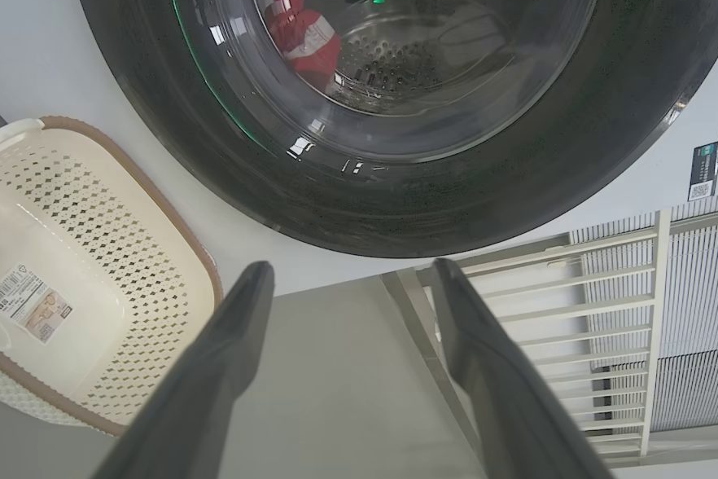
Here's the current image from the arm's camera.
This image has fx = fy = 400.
1. How long is the paper label at (x=23, y=298) at its longest point?
8.1 cm
